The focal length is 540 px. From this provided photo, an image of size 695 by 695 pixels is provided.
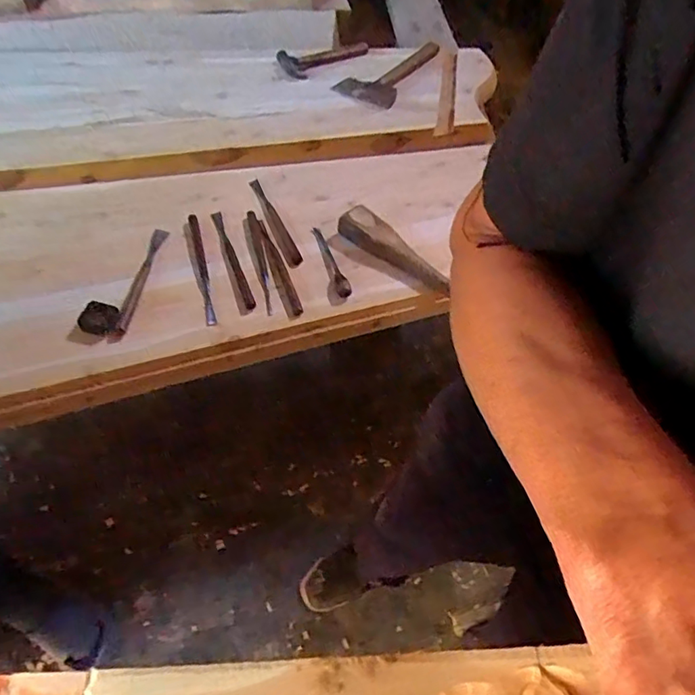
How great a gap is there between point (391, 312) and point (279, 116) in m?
0.669

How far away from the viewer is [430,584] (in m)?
1.255

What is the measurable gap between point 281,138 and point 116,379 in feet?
2.338

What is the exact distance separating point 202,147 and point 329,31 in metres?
0.847

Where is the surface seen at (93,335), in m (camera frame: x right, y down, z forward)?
(-0.417, -0.020, 0.899)

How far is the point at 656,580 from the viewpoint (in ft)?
0.542

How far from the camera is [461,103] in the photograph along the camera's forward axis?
1.494 m

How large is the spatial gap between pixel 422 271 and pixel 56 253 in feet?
2.254

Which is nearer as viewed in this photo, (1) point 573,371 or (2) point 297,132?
(1) point 573,371

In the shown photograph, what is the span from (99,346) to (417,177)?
755 mm

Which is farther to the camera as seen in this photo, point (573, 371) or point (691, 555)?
point (573, 371)

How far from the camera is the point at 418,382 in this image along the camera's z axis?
159.2 centimetres

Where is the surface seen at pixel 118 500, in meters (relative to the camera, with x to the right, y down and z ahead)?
(-0.601, 0.401, 1.436)

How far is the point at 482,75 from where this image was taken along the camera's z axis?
62.27 inches

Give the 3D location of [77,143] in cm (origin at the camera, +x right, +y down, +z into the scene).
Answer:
(-59.3, -44.9, 120.7)

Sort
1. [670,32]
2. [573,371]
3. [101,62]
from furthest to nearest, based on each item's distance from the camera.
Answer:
[101,62] > [573,371] > [670,32]

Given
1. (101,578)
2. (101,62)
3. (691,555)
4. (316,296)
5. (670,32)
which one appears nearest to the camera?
(691,555)

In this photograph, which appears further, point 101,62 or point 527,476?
point 101,62

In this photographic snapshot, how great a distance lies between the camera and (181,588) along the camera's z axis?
1.233 m

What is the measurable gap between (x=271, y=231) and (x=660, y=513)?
974 millimetres

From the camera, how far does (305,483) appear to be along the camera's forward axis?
1.412 meters

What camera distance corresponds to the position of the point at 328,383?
5.017 ft

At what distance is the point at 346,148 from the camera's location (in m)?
1.314
